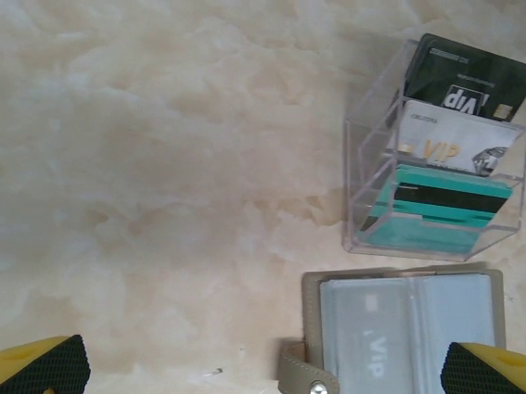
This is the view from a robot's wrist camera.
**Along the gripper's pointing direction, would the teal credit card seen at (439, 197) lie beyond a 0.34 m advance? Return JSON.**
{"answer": false}

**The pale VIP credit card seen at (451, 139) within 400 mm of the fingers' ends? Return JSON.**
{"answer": true}

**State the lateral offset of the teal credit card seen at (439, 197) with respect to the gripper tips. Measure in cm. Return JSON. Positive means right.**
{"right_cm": 10.7}

